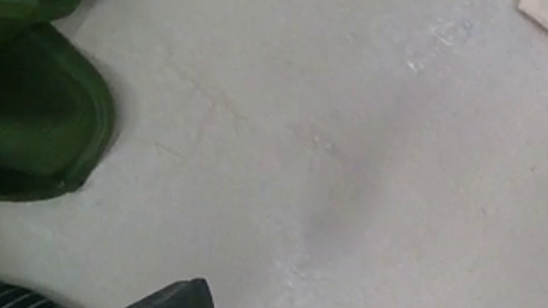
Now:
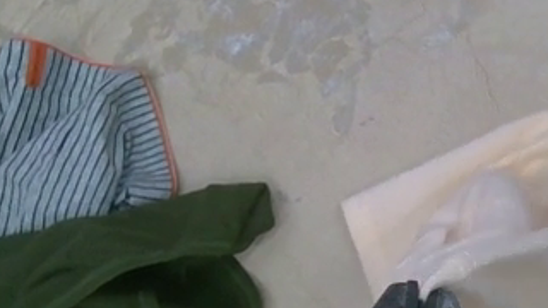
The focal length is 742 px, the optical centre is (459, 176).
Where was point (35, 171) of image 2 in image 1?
out of view
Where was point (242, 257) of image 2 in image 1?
[67, 27]
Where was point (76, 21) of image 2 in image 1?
out of view
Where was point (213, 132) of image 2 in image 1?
out of view
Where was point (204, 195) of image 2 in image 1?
out of view
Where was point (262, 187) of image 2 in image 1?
out of view
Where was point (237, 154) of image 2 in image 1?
out of view
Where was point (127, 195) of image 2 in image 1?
out of view
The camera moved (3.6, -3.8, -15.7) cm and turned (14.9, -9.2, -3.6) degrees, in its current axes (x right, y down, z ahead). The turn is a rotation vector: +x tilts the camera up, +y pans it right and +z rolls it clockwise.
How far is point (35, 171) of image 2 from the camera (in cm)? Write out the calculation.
In image 1: out of view, so can't triangulate
Depth ~ 44.8 cm
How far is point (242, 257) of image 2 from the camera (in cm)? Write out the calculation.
In image 1: (67, 27)
Lens distortion: small
Without the rotation = (67, 27) rotated by (-14.9, 9.2, 3.6) degrees = (218, 207)
Parallax in y = 207 - 257 = -50 px
Pixels from centre = 207 - 176 = 31 px
Depth = (focal length * move down - pixels from centre * move ahead) / parallax = (742 * (-3.8) - 31 * (-15.7)) / (-50) = (-2819.6 - (-486.7)) / (-50) = -2332.9 / (-50) = 46.7 cm
